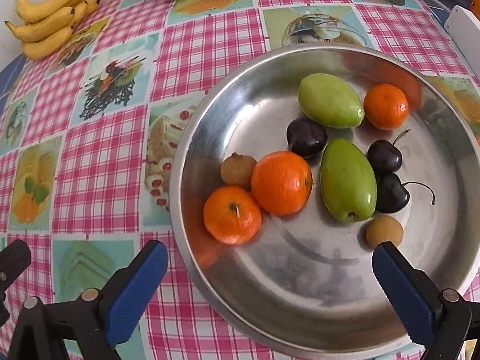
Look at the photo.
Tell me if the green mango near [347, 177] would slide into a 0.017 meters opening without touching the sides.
no
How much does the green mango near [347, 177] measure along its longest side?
5.4 centimeters
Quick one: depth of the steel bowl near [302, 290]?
15.3 centimeters
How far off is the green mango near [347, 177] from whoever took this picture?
14.4 centimeters
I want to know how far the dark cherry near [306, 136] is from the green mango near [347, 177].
4.4 centimeters
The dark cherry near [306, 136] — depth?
17.1 centimeters
